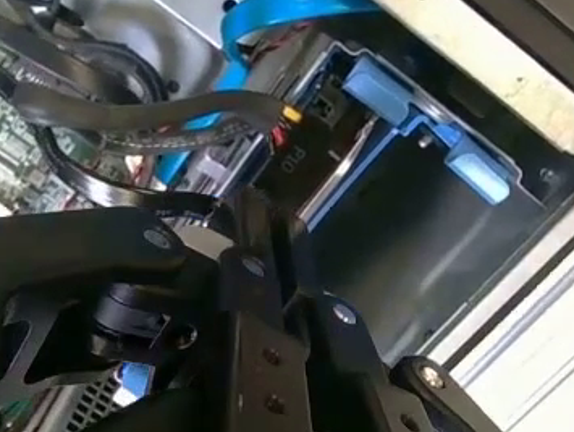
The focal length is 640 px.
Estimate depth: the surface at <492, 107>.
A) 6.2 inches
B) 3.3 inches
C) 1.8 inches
A

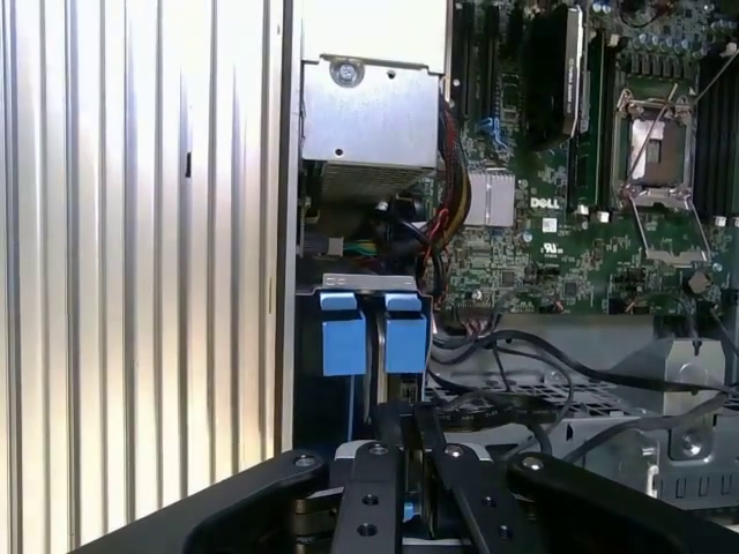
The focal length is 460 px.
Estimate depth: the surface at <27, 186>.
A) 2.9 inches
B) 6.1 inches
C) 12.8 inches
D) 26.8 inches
C

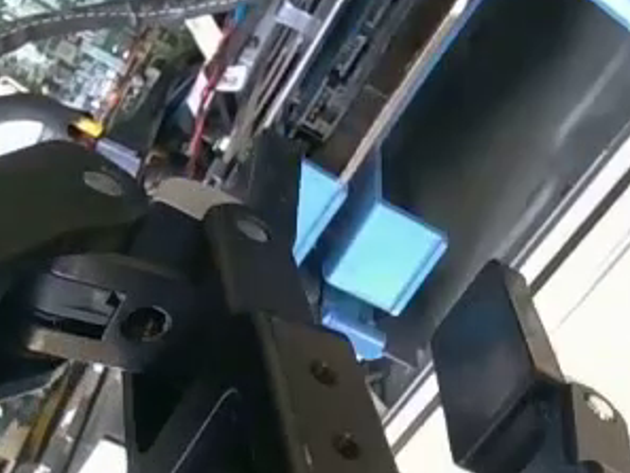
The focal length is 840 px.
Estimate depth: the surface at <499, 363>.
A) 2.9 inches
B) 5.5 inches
B

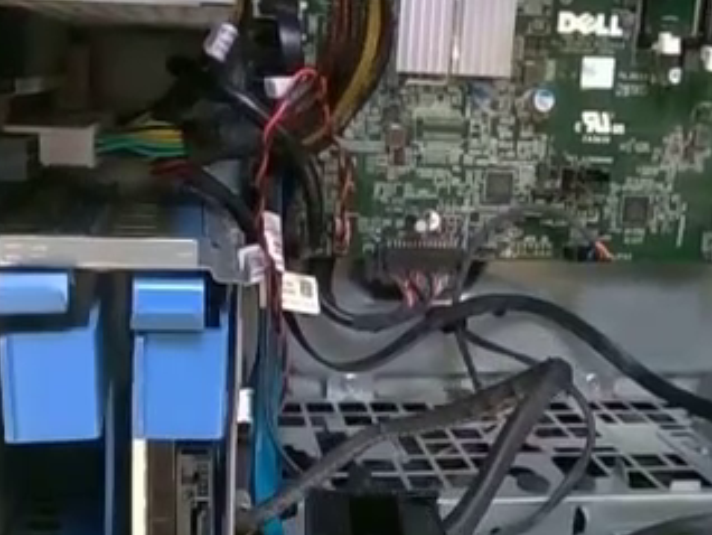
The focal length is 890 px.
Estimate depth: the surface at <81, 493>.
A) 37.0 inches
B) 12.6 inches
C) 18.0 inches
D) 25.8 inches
B

